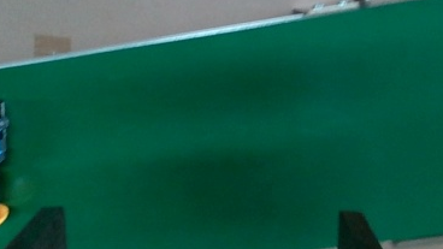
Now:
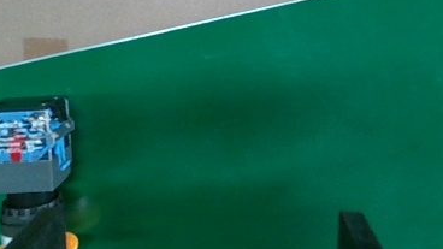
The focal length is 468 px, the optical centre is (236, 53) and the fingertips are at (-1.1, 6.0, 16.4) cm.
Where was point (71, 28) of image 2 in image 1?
[74, 28]
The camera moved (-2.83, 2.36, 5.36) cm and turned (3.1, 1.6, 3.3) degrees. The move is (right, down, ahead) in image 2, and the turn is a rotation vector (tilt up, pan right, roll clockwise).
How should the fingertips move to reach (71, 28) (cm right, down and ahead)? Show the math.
In image 1: (74, 28)
Lens distortion: small
Without the rotation = (74, 28) rotated by (-3.1, -1.6, -3.3) degrees = (59, 63)
Parallax in y = 63 − 28 = 35 px
Pixels from centre = 63 − 53 = 10 px
Depth = (focal length × move down − pixels from centre × move ahead) ÷ parallax = (468 × 2.36 − 10 × 5.36) ÷ 35 = (1104.48 − 53.6) ÷ 35 = 1050.88 ÷ 35 = 30.0 cm
Right of the camera = (x − centre x) × depth ÷ focal length = (71 − 236) × 30.0 ÷ 468 = -10.6 cm
Down from the camera = (y − centre y) × depth ÷ focal length = (28 − 53) × 30.0 ÷ 468 = -1.6 cm
Offset = (right, down, depth) − fingertips = (-10.6, -1.6, 30.0) − (-1.1, 6.0, 16.4) = (-9.5, -7.6, 13.6) cm
Between the fingers? no
